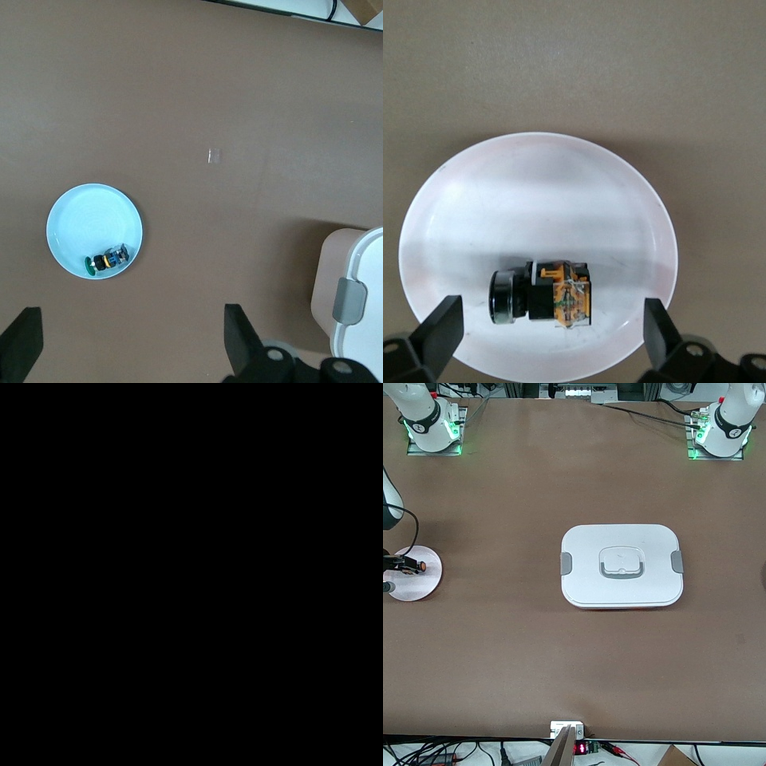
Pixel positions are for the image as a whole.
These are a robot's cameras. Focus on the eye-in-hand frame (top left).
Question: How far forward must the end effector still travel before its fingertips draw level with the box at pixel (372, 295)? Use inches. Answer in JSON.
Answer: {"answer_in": 10.6}

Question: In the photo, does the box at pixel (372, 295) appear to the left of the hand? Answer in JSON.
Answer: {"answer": false}

